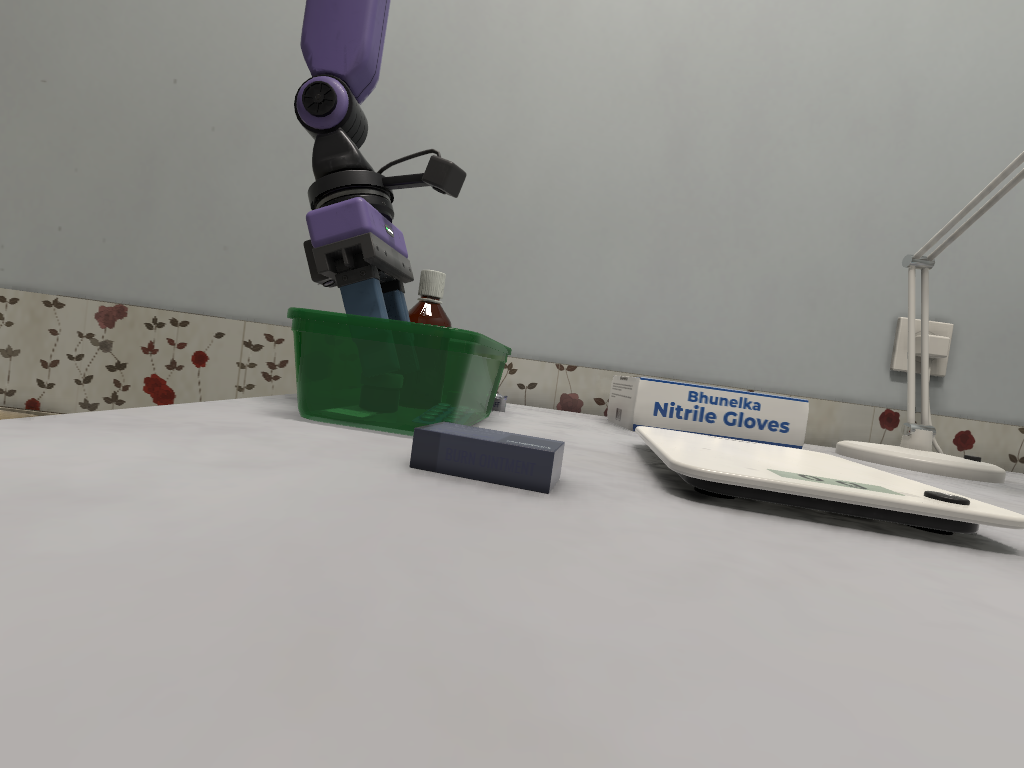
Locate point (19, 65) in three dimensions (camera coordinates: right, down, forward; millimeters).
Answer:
(-774, -501, 776)

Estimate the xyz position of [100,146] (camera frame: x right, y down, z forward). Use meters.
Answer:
(-0.649, -0.375, 0.779)

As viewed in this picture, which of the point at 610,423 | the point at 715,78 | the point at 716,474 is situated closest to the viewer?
the point at 716,474

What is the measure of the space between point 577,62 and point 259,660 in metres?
0.890

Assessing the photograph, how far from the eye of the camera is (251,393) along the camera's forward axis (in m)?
0.781

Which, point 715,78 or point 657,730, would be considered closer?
point 657,730

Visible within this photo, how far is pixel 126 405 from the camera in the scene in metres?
0.783

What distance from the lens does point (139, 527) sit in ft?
0.430

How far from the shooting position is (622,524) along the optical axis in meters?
0.195

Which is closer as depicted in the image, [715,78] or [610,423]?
[610,423]

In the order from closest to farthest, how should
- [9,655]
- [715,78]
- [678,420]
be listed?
[9,655] < [678,420] < [715,78]

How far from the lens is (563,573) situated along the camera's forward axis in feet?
0.456

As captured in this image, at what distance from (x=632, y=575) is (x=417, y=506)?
0.080 m

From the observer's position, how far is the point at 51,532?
0.398 ft

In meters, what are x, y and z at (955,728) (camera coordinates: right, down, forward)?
(0.082, 0.064, 0.092)

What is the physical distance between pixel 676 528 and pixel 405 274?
331mm

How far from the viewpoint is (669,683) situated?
94 millimetres

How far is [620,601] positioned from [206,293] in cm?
85.9

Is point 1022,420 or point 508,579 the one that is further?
point 1022,420

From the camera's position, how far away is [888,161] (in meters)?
0.771

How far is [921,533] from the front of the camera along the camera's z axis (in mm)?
251

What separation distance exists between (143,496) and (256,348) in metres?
0.694

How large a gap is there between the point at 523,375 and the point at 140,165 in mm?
690
